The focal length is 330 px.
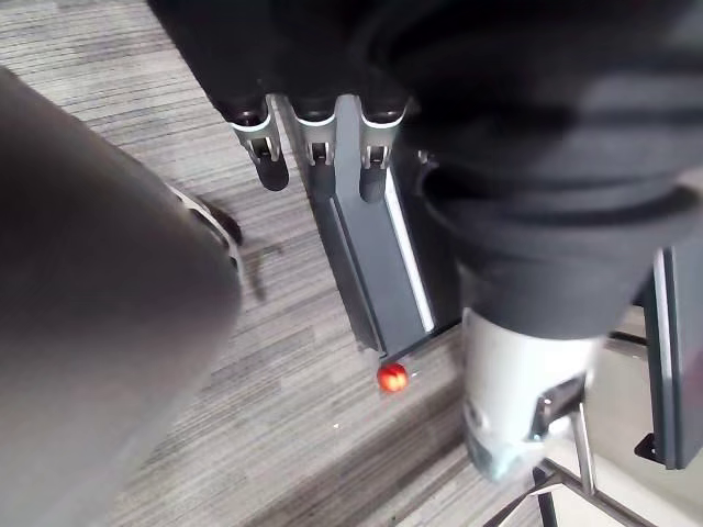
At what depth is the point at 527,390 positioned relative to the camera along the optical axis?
0.089 m

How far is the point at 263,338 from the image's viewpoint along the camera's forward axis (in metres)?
0.633

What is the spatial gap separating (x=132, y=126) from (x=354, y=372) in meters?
0.592

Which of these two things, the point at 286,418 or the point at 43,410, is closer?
the point at 43,410

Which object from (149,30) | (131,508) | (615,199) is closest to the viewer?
(615,199)

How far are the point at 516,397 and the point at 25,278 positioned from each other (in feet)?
0.425

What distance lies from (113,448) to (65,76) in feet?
1.999

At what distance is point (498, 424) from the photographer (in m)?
0.099

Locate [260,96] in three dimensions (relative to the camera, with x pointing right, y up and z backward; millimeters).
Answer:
(-29, 52, -97)

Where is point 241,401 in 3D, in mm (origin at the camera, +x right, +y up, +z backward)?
(-227, -241, -629)

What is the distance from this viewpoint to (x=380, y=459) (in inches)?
29.97

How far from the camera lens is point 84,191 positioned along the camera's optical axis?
10.4cm

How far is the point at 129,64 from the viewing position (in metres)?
0.502

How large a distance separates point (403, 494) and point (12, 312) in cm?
90.4

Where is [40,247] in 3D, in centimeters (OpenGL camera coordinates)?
(-8.3, 0.7, -8.6)

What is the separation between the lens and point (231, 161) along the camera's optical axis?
570 mm

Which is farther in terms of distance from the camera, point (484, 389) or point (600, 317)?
point (484, 389)

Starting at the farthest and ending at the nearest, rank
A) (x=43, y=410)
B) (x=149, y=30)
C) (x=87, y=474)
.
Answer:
(x=149, y=30)
(x=87, y=474)
(x=43, y=410)

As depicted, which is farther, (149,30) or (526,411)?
(149,30)

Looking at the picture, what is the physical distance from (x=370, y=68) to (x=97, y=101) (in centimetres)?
61.5

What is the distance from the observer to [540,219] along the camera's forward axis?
6.1 centimetres

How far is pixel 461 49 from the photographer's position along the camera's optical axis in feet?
0.168

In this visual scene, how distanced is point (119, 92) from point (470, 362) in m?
0.642
